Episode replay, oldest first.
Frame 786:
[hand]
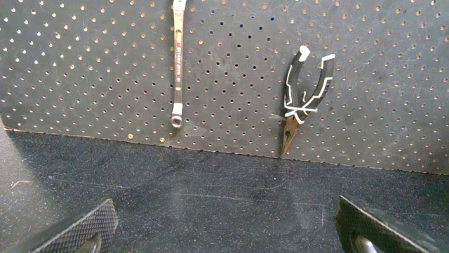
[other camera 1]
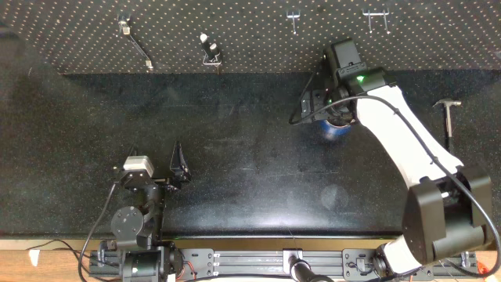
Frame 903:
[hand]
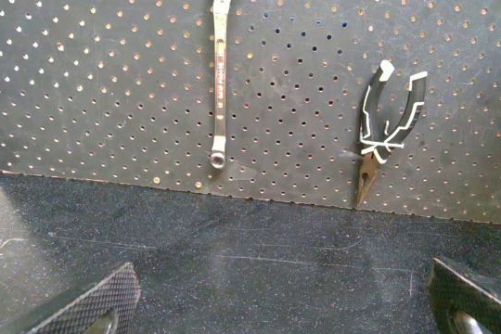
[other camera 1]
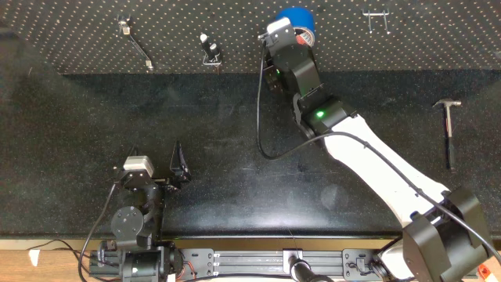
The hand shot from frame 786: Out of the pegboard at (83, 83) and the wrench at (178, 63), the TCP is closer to the wrench.
